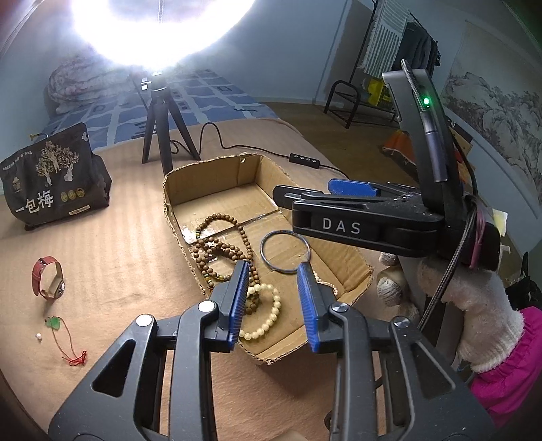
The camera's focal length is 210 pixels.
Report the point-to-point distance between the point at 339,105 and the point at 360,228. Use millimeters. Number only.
2420
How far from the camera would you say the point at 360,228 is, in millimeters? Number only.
96
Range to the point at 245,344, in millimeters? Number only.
190
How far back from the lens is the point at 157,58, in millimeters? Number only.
196
